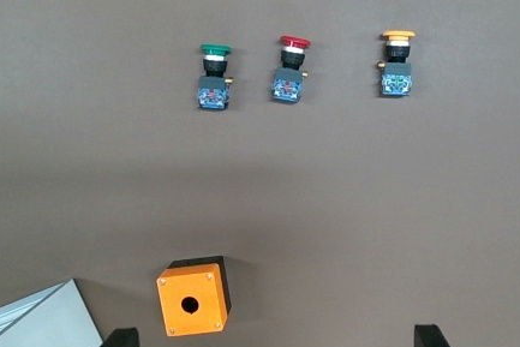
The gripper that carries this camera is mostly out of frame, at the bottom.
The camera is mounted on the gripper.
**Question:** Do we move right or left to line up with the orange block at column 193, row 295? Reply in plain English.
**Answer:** In the photo, the orange block at column 193, row 295 is found to the left of the gripper.

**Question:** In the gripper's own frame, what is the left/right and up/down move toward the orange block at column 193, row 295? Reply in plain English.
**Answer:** The sideways and vertical offset from the gripper's axis to the orange block at column 193, row 295 is 5.0 in left and 5.9 in down.

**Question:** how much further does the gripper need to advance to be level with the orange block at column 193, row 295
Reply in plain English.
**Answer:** Counting only the direction the gripper points, the orange block at column 193, row 295 is ahead of the jaw tips by 15.6 in.

